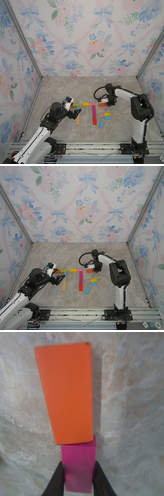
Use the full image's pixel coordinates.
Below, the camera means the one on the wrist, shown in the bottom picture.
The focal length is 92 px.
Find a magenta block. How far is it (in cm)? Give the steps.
Position in the image: (78, 452)
Endpoints: (63, 466), (95, 464)
Size in pixels = √((95 - 63)² + (466 - 464)²) = 32 px
Real size ≈ 2.8 cm
Distance from the camera = focal length × real size / size in pixels = 92 × 2.8 / 32 = 8.0 cm
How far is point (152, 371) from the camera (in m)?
0.072
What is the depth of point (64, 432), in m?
0.069
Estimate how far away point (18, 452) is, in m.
0.098
